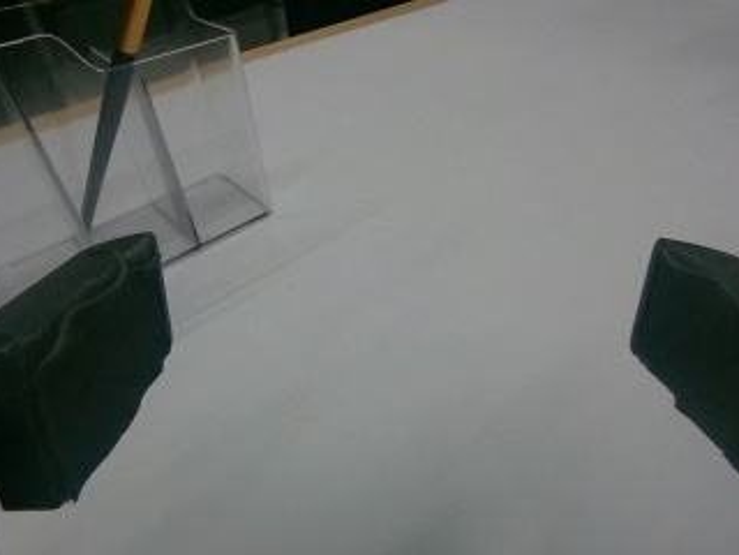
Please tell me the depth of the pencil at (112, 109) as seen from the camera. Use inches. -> about 7.3 in
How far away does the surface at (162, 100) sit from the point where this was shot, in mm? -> about 196 mm
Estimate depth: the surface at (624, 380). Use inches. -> about 6.6 in
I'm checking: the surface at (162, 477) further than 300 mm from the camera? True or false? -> false
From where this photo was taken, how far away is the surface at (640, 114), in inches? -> about 12.5 in
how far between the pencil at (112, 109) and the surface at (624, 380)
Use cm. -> about 20.6 cm
